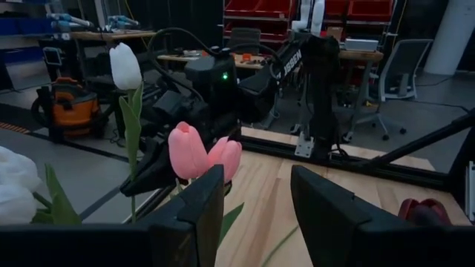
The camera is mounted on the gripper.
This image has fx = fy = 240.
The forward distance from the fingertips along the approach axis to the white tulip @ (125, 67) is 16.5 centimetres.
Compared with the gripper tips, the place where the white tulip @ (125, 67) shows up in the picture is higher.
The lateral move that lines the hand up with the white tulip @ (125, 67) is 13.2 centimetres to the left.
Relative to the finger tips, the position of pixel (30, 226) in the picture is lower.
